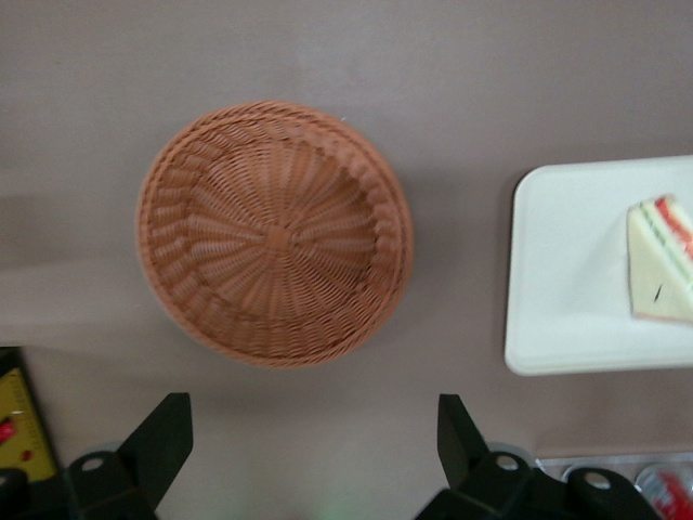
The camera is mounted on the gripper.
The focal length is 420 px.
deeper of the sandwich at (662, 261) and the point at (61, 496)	sandwich at (662, 261)
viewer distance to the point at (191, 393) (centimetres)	57.6
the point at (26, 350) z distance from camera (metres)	0.556
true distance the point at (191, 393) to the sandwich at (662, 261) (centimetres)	59.8
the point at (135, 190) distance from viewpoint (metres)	0.482
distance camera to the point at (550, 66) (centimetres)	43.4
